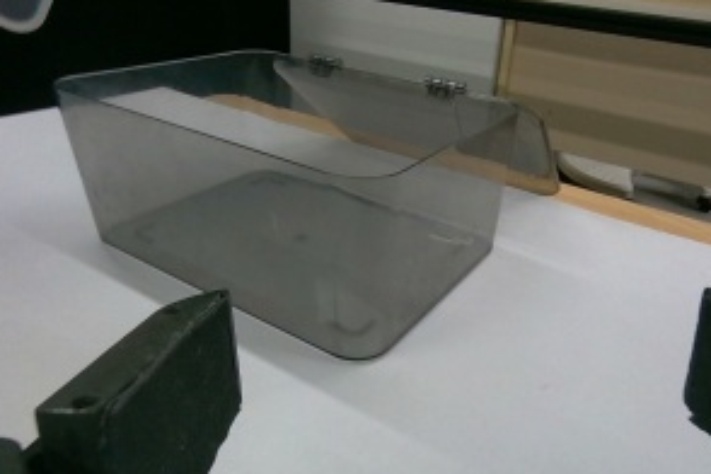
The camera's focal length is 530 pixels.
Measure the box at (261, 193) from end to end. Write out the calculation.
Physical size: about 25.2 cm
Edge pixels: (76, 158), (492, 238)
Size in pixels = sqrt((492 - 76)^2 + (238 - 158)^2) = 424 px
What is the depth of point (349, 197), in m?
0.213
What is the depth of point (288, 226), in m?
0.234
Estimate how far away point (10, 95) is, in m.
1.044
